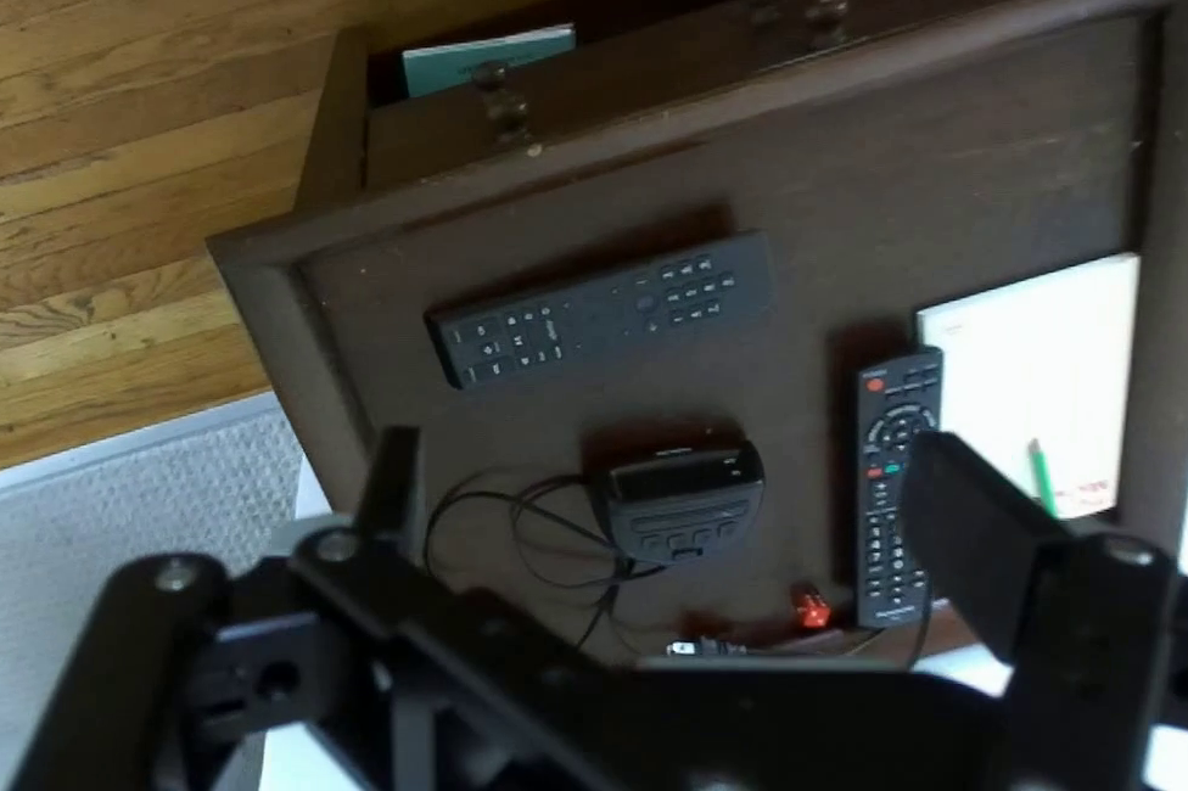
<question>Quick check: how far is the long black remote at (880,500) from the slim green pencil at (1043,473)?</question>
<answer>0.115 m</answer>
<question>Is the flat teal book at (452,62) or is the white rectangular booklet at (1034,354) the farther one from the camera?</question>
<answer>the flat teal book</answer>
<question>how long is the slim black remote at (607,310)</question>
<answer>0.175 m</answer>
